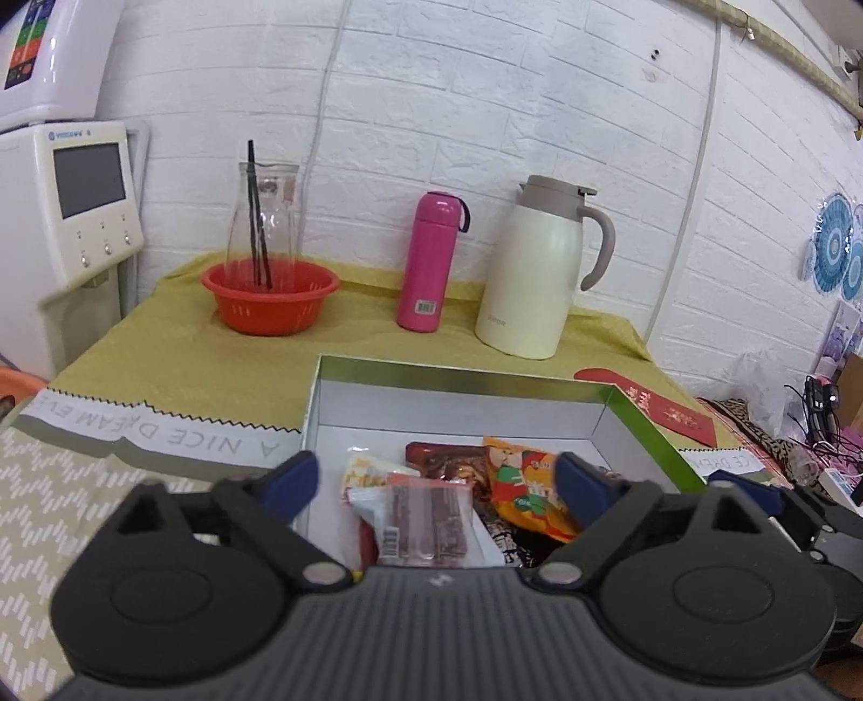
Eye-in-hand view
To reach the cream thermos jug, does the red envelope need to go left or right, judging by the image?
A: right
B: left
B
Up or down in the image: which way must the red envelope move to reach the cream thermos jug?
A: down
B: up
B
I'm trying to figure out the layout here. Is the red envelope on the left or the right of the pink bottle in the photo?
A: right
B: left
A
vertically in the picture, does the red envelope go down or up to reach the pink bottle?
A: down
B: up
B
